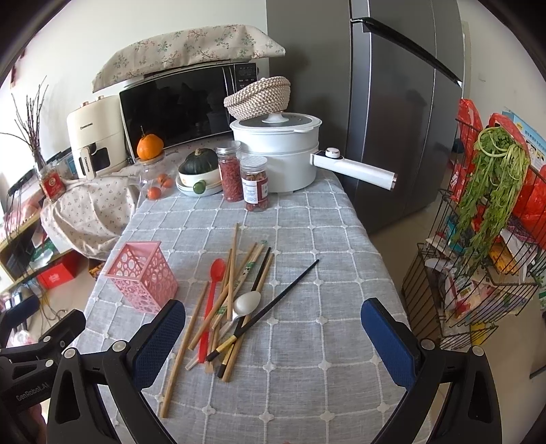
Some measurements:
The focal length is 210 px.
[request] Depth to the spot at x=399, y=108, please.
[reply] approximately 18.9 in
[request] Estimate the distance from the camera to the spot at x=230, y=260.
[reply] approximately 14.6 in
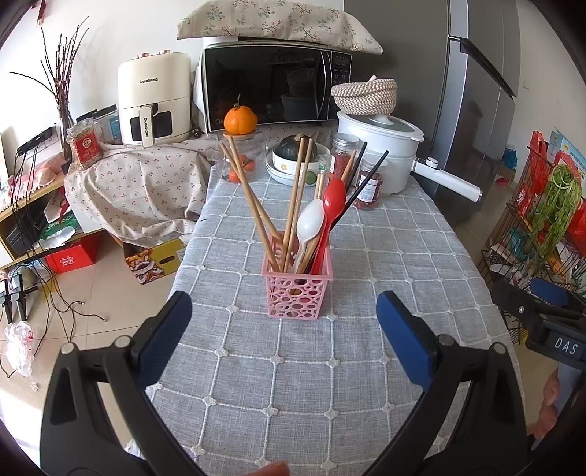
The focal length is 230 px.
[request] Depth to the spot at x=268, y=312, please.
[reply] approximately 12.2 in
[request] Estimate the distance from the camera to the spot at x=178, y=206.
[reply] approximately 26.1 in
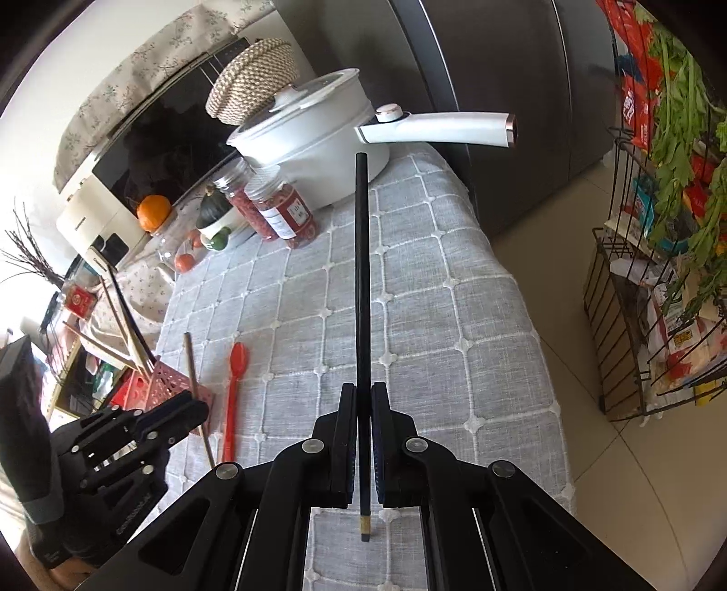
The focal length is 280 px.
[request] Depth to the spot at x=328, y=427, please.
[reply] approximately 3.5 in
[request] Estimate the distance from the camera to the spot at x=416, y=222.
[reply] approximately 13.2 in
